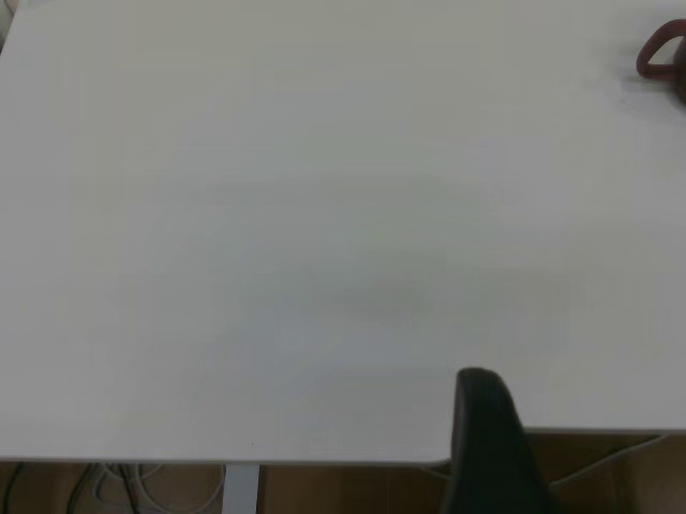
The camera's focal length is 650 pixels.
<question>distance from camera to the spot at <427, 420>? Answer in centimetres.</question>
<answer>approx. 46.3 cm</answer>
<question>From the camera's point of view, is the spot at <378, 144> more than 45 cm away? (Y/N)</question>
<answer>Y</answer>
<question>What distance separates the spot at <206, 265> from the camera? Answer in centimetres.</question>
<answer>approx. 52.4 cm</answer>
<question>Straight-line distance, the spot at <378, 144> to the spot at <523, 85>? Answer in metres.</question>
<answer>approx. 0.144 m</answer>
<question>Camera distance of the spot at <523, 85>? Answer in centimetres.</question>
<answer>approx. 59.3 cm</answer>
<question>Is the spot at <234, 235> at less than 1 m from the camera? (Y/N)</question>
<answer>Y</answer>
